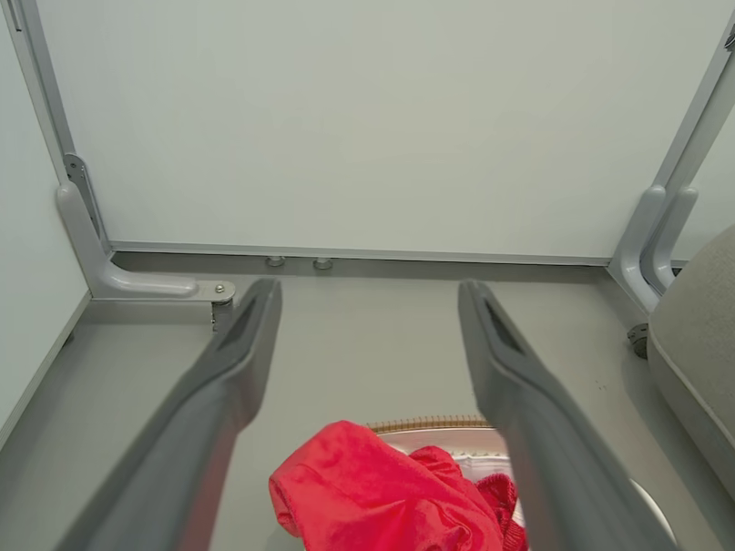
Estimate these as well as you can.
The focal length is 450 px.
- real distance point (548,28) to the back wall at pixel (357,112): 303 millimetres
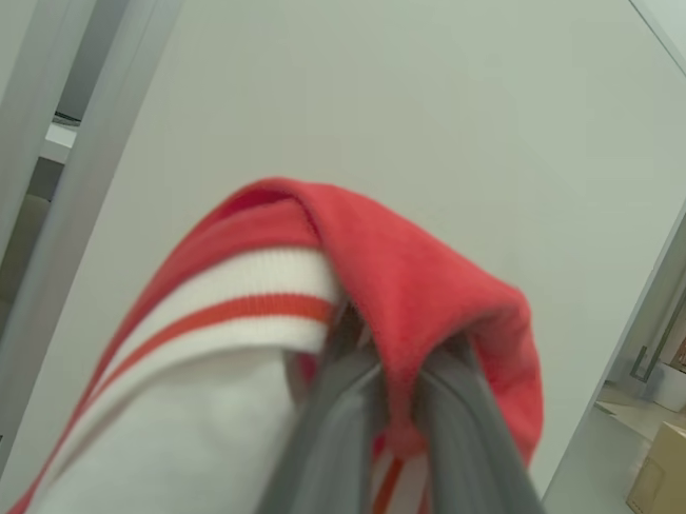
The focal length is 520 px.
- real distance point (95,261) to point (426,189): 367 millimetres
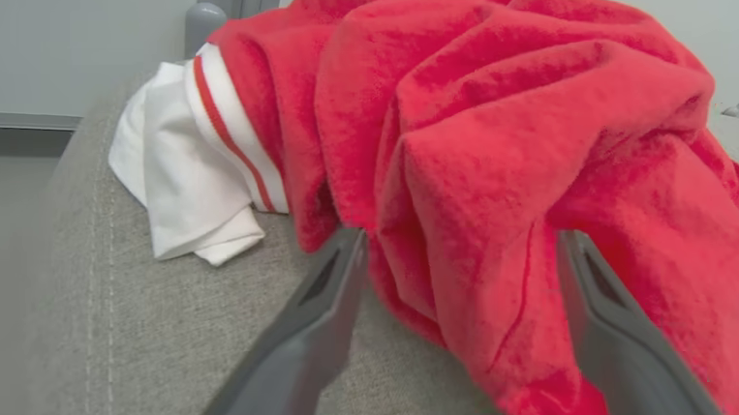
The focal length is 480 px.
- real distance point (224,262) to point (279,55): 74 millimetres
